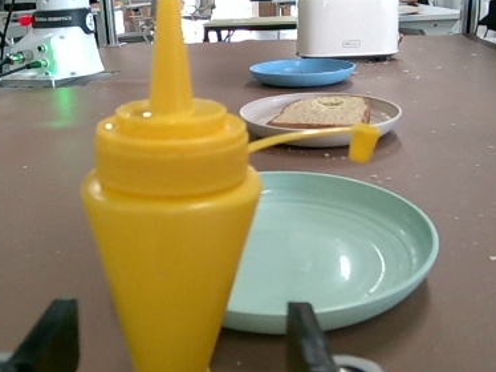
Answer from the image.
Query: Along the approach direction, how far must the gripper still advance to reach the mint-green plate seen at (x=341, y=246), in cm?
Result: It's 18.1 cm.
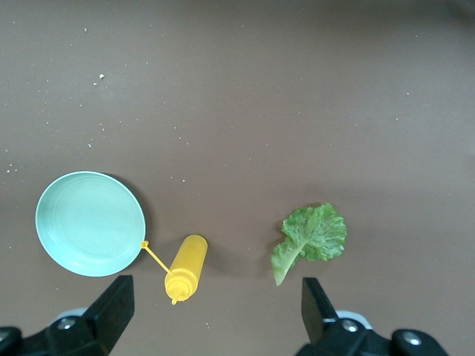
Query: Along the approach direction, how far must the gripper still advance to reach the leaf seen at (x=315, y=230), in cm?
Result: It's 34.9 cm.
